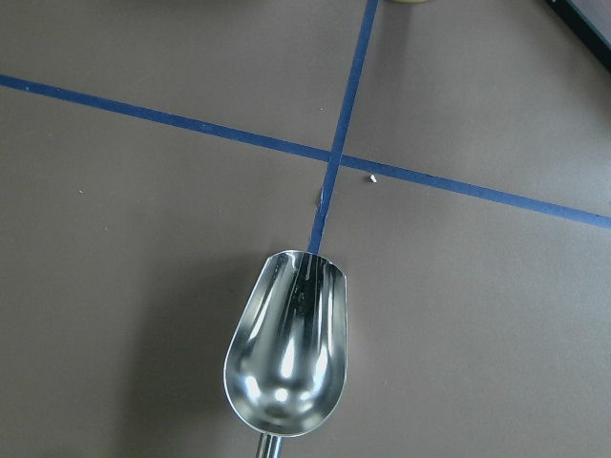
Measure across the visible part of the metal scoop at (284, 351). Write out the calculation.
Real span ≈ 14.9 cm
Opposite edges: (284, 251), (284, 436)
Span in the image = 436 - 251 = 185 px
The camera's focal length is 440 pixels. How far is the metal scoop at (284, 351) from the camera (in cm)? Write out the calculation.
Depth = focal length × real span / span in the image = 440 × 14.9 / 185 = 35.4 cm
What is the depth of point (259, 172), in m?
0.403
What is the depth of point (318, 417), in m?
0.351
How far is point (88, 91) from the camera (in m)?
0.404
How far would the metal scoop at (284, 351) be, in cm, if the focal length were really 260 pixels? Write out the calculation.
Depth = focal length × real span / span in the image = 260 × 14.9 / 185 = 20.9 cm
